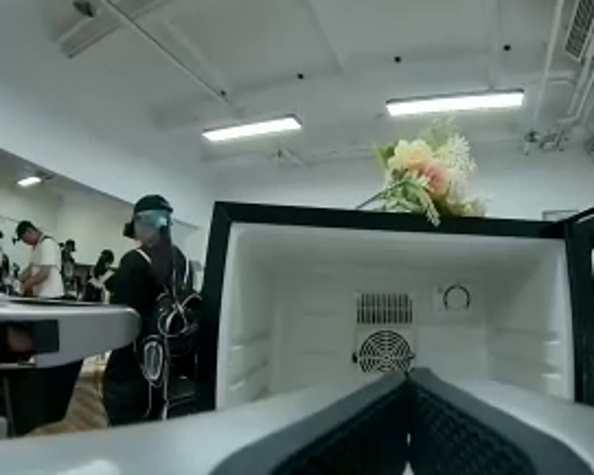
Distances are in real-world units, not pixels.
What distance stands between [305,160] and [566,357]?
441.1 cm

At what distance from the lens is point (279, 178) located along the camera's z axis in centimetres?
489.9

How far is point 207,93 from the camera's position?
376.9 cm

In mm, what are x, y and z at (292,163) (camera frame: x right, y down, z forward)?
(-86, -1064, 4787)

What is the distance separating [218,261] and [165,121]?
15.500 feet

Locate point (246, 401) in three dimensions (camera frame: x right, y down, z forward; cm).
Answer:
(-6.4, 18.6, 37.8)

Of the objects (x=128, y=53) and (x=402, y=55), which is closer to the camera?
(x=402, y=55)

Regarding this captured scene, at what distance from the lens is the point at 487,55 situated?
2428mm

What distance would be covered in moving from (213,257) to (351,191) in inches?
161.14

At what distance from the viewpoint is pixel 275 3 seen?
2456 millimetres

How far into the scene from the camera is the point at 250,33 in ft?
9.304

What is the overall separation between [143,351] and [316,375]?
857 mm

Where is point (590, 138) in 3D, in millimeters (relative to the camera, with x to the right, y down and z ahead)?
(3498, -1186, 2838)

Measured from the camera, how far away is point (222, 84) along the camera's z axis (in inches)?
142.90

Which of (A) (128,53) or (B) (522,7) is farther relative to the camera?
(A) (128,53)

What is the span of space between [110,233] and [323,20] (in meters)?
4.060

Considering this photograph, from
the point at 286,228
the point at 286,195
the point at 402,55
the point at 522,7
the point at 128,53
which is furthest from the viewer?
the point at 286,195

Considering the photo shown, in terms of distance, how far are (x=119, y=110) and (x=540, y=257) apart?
4.976 metres

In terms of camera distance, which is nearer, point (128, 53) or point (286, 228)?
point (286, 228)

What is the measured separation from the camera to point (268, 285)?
0.474 meters

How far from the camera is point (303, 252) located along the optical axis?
0.425 meters

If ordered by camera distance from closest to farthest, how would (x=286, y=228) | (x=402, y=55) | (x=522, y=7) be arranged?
(x=286, y=228) < (x=522, y=7) < (x=402, y=55)

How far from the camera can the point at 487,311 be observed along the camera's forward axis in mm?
478
